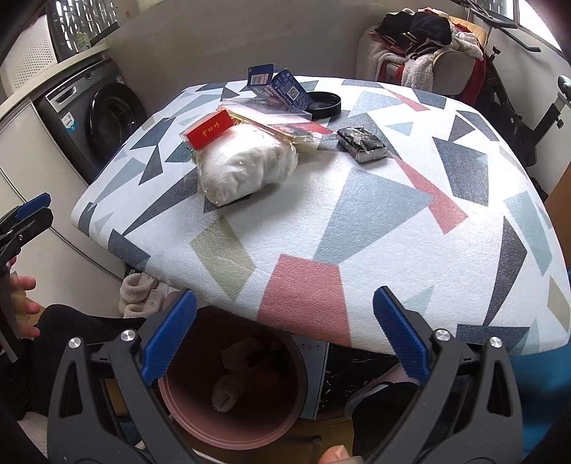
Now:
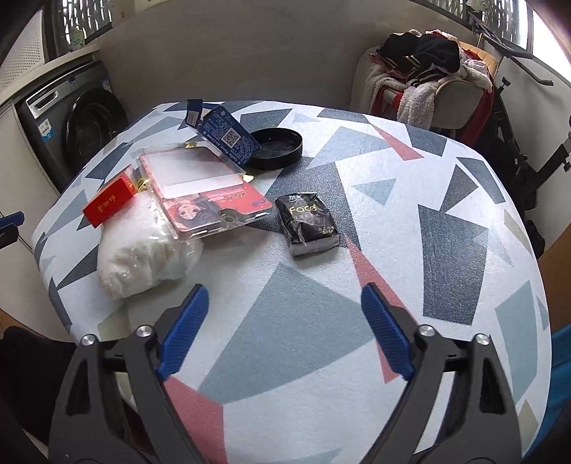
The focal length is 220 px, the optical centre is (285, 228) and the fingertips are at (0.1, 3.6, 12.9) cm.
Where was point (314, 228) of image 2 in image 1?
[371, 143]
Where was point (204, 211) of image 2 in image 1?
[298, 131]
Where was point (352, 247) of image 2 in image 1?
[395, 158]
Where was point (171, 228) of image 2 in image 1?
[279, 138]
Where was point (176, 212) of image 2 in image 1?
[279, 129]
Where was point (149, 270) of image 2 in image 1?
[262, 169]
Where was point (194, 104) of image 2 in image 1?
[261, 68]
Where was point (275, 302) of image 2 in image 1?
[356, 188]
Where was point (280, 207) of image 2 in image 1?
[342, 134]
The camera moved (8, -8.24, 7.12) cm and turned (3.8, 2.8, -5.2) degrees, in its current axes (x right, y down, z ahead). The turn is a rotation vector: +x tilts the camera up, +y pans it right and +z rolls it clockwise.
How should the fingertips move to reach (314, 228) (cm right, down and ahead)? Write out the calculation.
In image 1: (371, 143)
Lens distortion: too large to triangulate
Depth ≈ 19.3 cm
Right of the camera = (x - centre x) · depth / focal length = (314 - 285) · 19.3 / 220 = 2.5 cm
Down from the camera = (y - centre y) · depth / focal length = (228 - 228) · 19.3 / 220 = 0.0 cm
From the fingertips = (right, down, depth) - fingertips = (2.5, 0.0, 19.3) - (0.1, 3.6, 12.9) = (2.4, -3.6, 6.4) cm
Is that point where the fingertips would close? no
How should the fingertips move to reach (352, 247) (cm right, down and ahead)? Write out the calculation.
In image 1: (395, 158)
Lens distortion: too large to triangulate
Depth ≈ 20.1 cm
Right of the camera ≈ 6.3 cm
Down from the camera ≈ 1.8 cm
From the fingertips = (right, down, depth) - fingertips = (6.3, 1.8, 20.1) - (0.1, 3.6, 12.9) = (6.2, -1.8, 7.2) cm
Is that point where the fingertips would close? no
